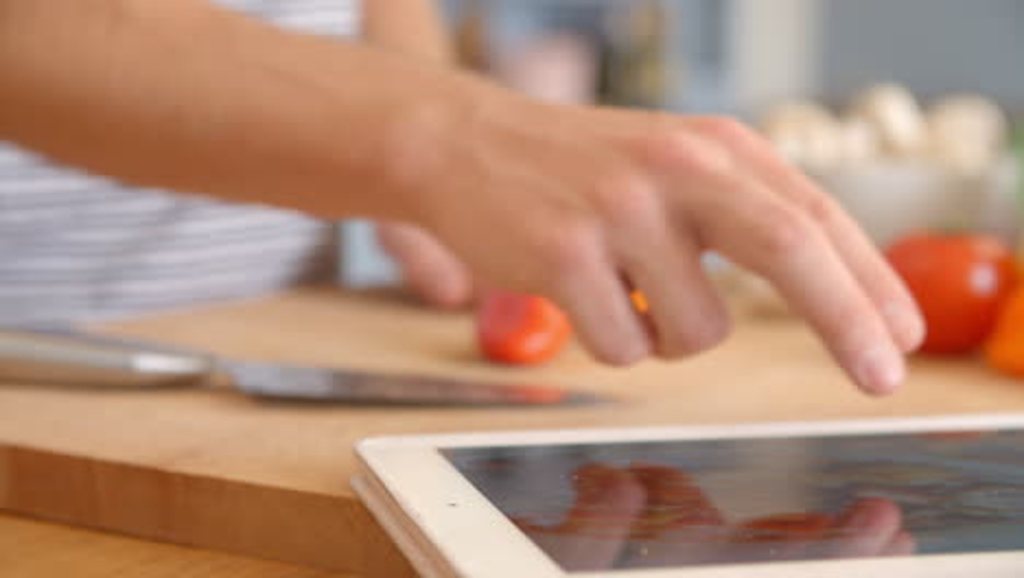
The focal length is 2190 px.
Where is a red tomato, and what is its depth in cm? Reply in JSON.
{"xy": [521, 329], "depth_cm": 88.8}
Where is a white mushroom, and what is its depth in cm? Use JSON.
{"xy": [893, 119], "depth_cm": 115.0}
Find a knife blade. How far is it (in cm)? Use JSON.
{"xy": [384, 388], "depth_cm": 78.9}
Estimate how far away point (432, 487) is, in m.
0.636
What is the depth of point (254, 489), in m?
0.684
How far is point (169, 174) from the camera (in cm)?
78.2
